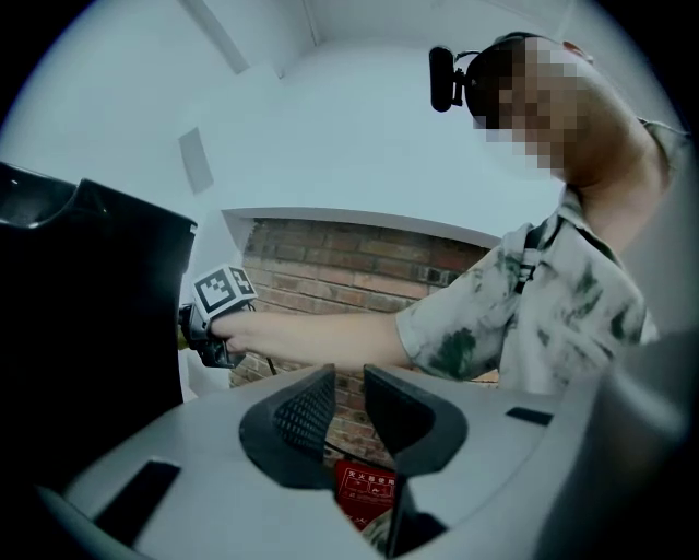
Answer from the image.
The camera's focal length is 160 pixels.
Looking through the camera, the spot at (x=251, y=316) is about 9 inches away.
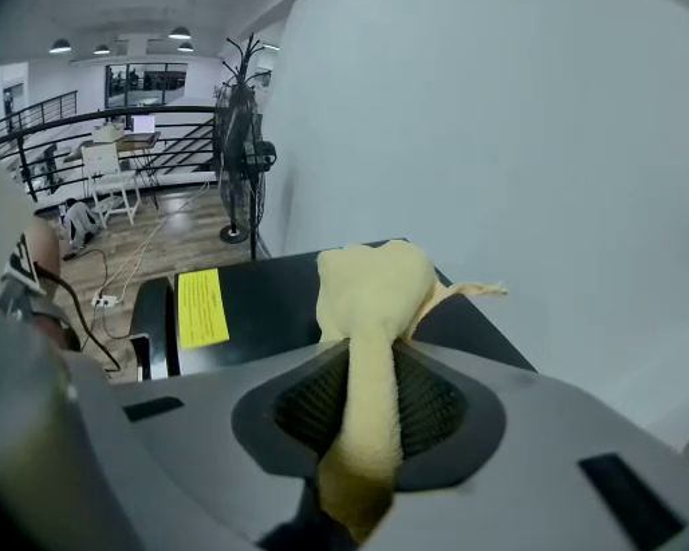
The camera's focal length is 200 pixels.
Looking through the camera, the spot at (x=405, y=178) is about 22 inches away.
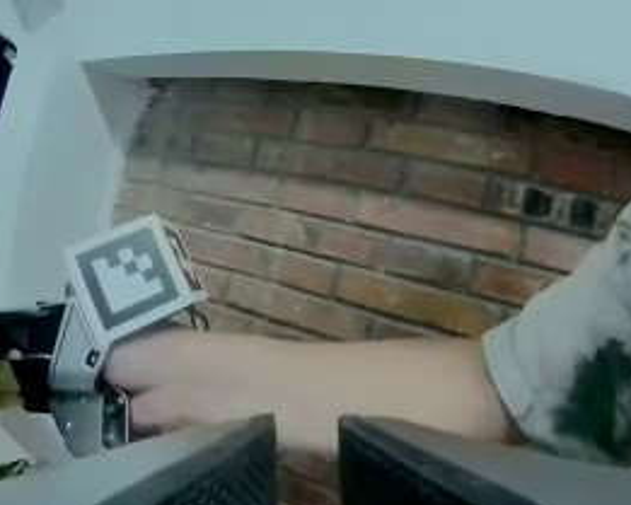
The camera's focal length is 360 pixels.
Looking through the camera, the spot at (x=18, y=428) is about 22 inches away.
